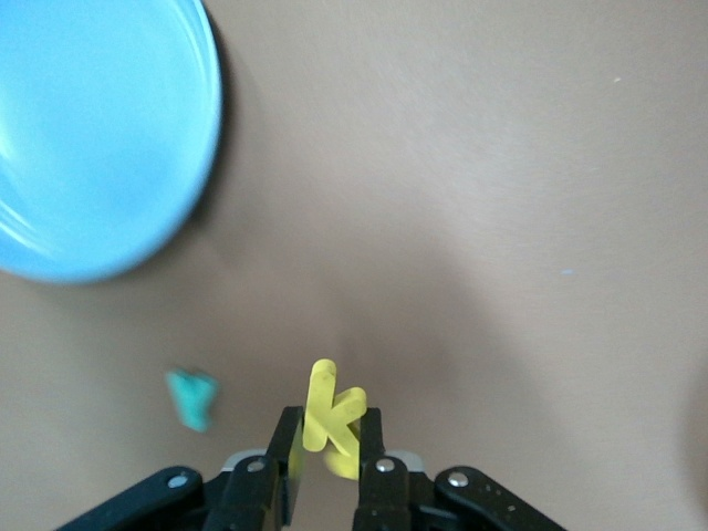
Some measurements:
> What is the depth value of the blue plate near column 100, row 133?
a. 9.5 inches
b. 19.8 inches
a
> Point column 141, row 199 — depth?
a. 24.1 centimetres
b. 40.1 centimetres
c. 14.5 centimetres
a
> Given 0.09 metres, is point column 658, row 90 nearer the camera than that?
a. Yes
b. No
b
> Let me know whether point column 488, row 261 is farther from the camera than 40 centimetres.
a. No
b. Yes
a
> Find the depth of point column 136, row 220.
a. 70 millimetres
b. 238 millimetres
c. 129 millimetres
b
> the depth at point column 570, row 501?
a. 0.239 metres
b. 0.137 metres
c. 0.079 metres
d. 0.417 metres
a
